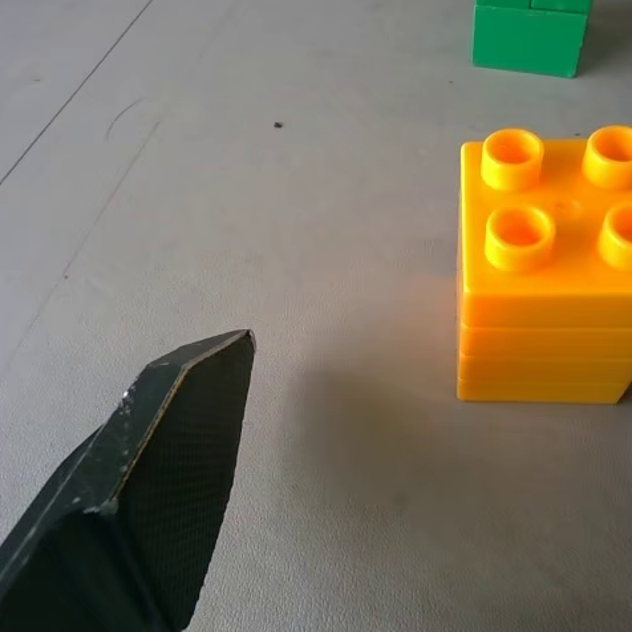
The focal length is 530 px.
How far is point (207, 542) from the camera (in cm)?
7.6
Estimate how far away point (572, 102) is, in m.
0.141
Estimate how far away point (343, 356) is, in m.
0.105
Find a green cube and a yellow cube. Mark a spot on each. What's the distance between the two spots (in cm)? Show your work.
Green cube: pixel (530, 28), depth ≈ 14.2 cm
Yellow cube: pixel (571, 274), depth ≈ 7.3 cm
Gap across the image ≈ 7.4 cm
Depth gap = 14.2 - 7.3 = 6.9 cm
Straight-line distance = √(gap across the image² + depth gap²) = √(7.4² + 6.9²) = 10.1 cm
